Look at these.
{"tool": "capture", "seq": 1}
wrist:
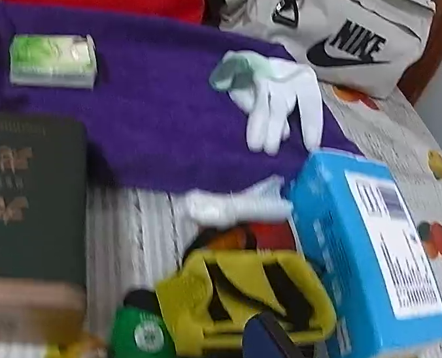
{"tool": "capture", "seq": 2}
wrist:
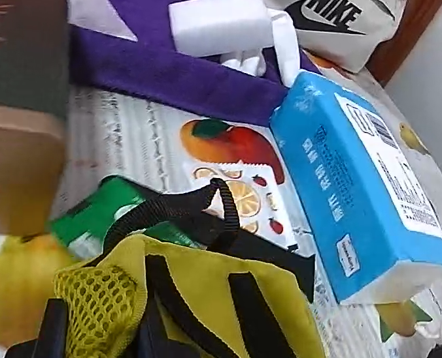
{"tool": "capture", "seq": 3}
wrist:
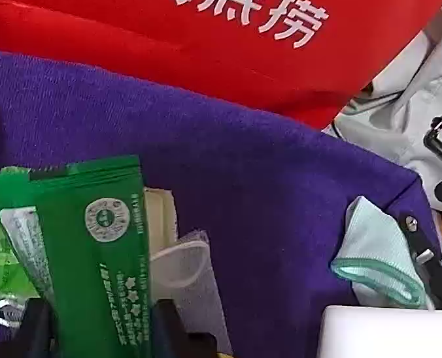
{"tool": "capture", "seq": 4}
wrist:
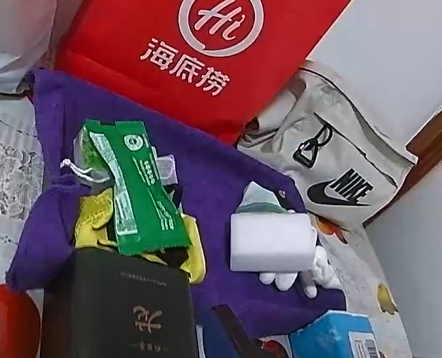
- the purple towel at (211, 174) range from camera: 19 inches.
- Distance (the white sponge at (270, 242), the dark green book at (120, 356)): 9 inches.
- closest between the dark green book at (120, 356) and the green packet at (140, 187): The dark green book.
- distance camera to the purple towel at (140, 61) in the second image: 10 inches.
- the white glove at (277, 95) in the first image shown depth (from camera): 14 inches.
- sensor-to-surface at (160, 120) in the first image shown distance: 13 inches.
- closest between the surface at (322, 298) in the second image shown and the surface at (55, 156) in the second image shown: The surface at (55, 156) in the second image shown.
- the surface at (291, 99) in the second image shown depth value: 12 inches.
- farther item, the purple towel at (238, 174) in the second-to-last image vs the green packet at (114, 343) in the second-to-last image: The purple towel.
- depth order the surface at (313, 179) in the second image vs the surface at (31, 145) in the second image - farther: The surface at (313, 179) in the second image.
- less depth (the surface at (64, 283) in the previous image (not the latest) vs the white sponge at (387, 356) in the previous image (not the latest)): The surface at (64, 283) in the previous image (not the latest).
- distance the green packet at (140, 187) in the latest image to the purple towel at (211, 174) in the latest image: 7 inches.
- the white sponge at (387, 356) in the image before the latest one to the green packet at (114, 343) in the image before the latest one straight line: 5 inches.
